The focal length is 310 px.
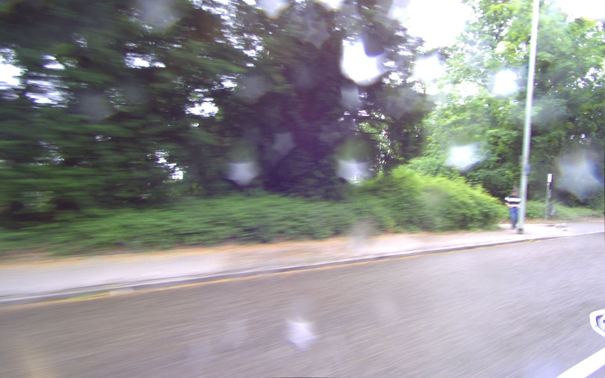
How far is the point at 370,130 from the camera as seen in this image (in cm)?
1268

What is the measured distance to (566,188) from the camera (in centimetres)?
1995

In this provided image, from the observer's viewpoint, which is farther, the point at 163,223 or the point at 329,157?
the point at 329,157

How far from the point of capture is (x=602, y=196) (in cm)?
2207

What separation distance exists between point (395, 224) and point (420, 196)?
63.6 inches

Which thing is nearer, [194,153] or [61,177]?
[61,177]

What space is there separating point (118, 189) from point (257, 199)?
342cm

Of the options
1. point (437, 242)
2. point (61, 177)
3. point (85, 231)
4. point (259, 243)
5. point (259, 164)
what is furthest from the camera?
point (259, 164)

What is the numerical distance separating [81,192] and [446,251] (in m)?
8.63

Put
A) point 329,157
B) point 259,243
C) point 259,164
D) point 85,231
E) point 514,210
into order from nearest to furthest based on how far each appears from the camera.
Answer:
point 85,231
point 259,243
point 329,157
point 259,164
point 514,210

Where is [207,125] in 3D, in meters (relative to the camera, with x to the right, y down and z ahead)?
(-4.05, -2.62, 12.95)

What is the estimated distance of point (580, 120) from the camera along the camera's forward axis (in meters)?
20.0

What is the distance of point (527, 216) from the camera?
1763 centimetres

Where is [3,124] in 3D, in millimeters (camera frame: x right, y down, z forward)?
(-5365, -1140, 5534)

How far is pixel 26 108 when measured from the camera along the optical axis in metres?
5.62

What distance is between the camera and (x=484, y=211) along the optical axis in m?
13.1

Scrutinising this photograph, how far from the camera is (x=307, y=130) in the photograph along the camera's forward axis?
9.56 metres

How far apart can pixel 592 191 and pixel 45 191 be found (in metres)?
28.4

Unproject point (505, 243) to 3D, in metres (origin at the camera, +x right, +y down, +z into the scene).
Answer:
(6.02, 1.51, 9.30)

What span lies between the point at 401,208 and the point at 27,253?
33.6ft

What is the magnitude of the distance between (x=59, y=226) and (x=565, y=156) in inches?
1054

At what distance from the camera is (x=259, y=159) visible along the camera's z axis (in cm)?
1078

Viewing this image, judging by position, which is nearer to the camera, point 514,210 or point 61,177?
point 61,177
